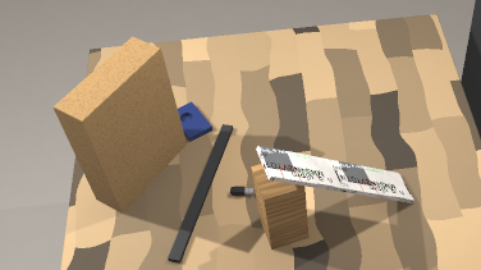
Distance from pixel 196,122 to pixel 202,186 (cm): 12.6cm
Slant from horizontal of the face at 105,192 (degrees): 90 deg
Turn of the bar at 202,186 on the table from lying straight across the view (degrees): 73 deg
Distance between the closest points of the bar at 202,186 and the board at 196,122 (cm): 1.4cm
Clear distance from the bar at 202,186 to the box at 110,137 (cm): 4.5cm
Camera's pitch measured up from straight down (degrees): 42 deg
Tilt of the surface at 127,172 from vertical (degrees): 0 deg
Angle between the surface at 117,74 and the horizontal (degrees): 0 deg
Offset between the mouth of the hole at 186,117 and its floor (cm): 0.8cm
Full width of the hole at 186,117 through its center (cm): 2.0cm
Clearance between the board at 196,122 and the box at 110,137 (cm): 0.6cm
